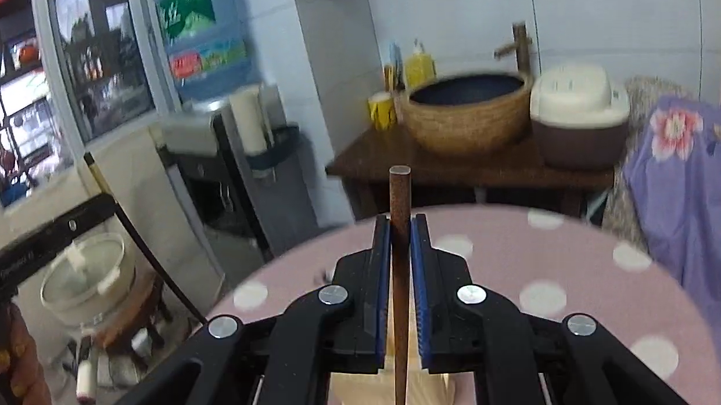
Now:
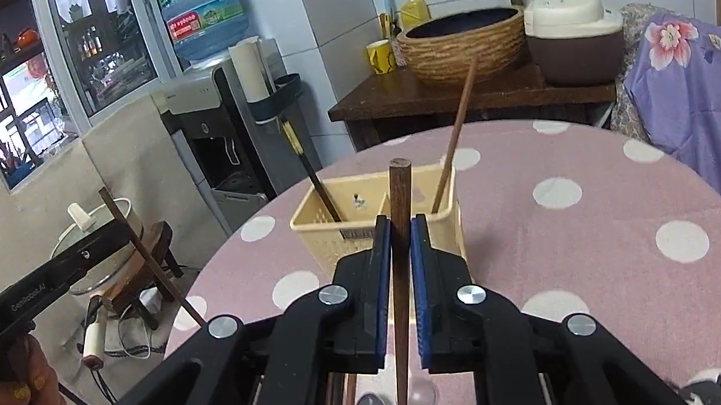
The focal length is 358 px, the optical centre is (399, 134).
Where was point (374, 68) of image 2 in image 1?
[374, 123]
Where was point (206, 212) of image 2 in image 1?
[197, 248]
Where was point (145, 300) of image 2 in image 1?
[136, 344]
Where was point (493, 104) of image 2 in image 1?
[490, 181]
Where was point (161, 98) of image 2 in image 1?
[158, 132]
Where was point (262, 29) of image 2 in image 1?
[264, 73]
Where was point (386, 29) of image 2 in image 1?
[389, 82]
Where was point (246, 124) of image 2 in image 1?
[243, 176]
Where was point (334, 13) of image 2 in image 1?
[338, 64]
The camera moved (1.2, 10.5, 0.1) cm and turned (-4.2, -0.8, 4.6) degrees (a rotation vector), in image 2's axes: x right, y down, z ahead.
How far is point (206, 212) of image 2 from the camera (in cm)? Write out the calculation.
Match in image 1: (197, 248)
Lens distortion: too large to triangulate
Estimated depth ≈ 115.0 cm
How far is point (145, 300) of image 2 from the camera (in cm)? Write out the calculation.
Match in image 1: (136, 344)
Lens distortion: too large to triangulate
Estimated depth ≈ 54.7 cm
